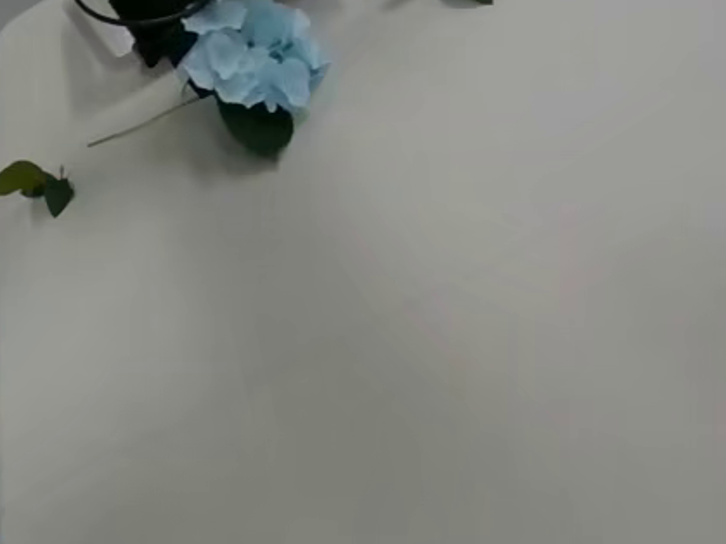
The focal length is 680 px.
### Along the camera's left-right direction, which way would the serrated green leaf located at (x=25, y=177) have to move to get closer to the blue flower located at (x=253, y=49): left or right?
Right.

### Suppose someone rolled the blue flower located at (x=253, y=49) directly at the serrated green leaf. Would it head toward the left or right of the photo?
Left.

